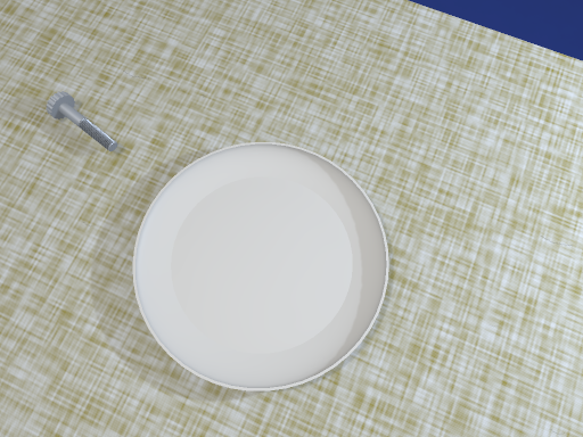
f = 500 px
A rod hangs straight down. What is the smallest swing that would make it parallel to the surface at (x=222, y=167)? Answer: Around 69°.
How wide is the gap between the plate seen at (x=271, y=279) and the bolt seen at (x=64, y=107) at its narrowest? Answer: Around 0.048 m.
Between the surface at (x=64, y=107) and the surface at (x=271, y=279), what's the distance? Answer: Around 0.184 m.
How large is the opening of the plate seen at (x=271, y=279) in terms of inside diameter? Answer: Around 0.155 m.
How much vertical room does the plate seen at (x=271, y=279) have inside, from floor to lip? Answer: Around 0.009 m.
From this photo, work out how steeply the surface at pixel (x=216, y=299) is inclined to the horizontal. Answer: Around 0°.
